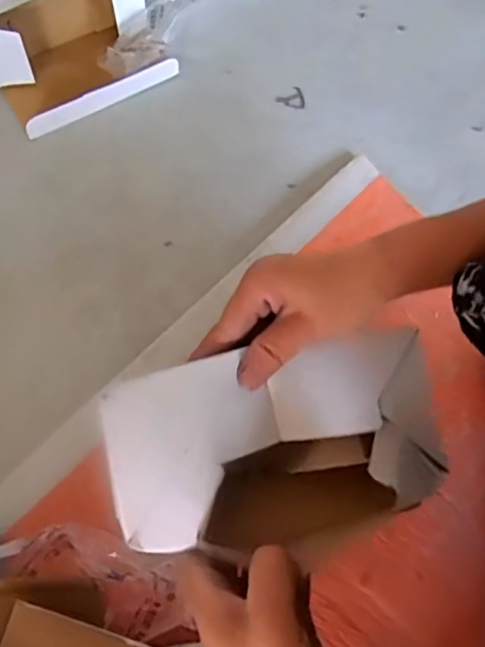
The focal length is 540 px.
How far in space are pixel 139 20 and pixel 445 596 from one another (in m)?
0.727

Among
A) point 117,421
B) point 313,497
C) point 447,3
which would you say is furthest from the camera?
point 447,3

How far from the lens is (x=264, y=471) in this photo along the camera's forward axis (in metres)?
0.398

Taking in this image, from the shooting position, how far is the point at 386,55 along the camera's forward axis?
75.7cm

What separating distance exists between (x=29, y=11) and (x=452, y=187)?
576 mm

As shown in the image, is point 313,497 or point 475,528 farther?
point 475,528

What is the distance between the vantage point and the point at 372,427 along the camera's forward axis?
14.08 inches

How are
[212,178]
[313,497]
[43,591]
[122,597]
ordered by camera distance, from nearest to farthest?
[313,497]
[43,591]
[122,597]
[212,178]

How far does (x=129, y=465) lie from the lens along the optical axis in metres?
0.343

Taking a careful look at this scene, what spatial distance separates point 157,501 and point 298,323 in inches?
5.48

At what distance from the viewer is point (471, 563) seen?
55.1 cm

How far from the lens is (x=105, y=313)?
1.913ft

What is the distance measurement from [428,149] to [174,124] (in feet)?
1.070

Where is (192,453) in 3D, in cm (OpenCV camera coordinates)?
(-3.3, 7.8, 34.8)

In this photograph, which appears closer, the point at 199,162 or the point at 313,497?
the point at 313,497

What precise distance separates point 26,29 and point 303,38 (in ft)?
1.265

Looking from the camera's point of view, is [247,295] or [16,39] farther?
[16,39]

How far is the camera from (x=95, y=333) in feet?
1.877

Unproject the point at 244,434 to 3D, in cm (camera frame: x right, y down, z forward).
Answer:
(-0.1, 6.8, 35.8)

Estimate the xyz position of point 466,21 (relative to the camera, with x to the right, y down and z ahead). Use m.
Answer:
(0.326, -0.447, 0.796)

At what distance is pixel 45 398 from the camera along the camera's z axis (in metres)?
0.544

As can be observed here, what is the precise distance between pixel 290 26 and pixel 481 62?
271 millimetres

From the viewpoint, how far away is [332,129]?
0.714m
